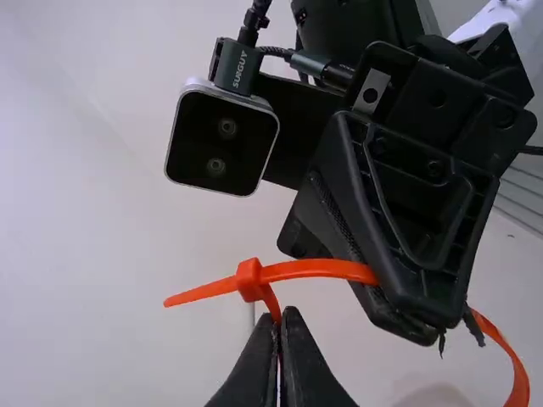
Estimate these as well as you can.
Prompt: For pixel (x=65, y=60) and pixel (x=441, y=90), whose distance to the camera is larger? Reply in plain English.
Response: Of pixel (x=65, y=60) and pixel (x=441, y=90), the one farther from the camera is pixel (x=65, y=60).

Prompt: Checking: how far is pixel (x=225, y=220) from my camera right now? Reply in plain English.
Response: Relative to the camera, pixel (x=225, y=220) sits at a depth of 97.3cm.

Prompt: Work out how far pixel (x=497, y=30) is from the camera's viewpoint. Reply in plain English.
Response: In camera coordinates, pixel (x=497, y=30) has a depth of 21.8cm.

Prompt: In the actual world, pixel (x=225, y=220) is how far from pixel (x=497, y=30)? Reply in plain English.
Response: Between pixel (x=225, y=220) and pixel (x=497, y=30), the distance is 82.9cm.

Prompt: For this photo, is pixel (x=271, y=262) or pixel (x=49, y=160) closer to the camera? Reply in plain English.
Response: Out of pixel (x=271, y=262) and pixel (x=49, y=160), closest to the camera is pixel (x=49, y=160).

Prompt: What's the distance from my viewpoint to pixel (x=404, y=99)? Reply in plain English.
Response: Looking through the camera, pixel (x=404, y=99) is about 13.1cm away.

